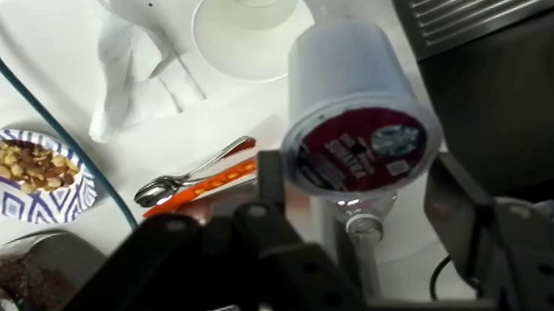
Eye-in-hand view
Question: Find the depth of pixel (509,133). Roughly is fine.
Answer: Depth: 0.37 m.

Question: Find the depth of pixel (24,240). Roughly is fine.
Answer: Depth: 0.68 m.

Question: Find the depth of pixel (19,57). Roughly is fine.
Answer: Depth: 0.51 m.

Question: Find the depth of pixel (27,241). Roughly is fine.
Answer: Depth: 0.67 m.

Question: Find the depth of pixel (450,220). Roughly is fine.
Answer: Depth: 0.15 m.

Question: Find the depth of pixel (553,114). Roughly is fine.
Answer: Depth: 0.37 m.

